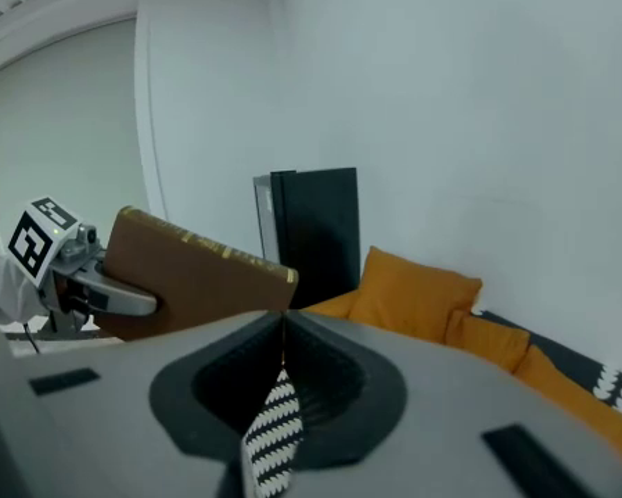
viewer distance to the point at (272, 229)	88 centimeters.
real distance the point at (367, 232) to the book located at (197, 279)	84 centimeters.
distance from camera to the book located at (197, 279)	20 centimeters.
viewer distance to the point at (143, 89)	83 centimeters.
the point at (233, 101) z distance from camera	110 centimeters.
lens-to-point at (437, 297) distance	54 centimeters.
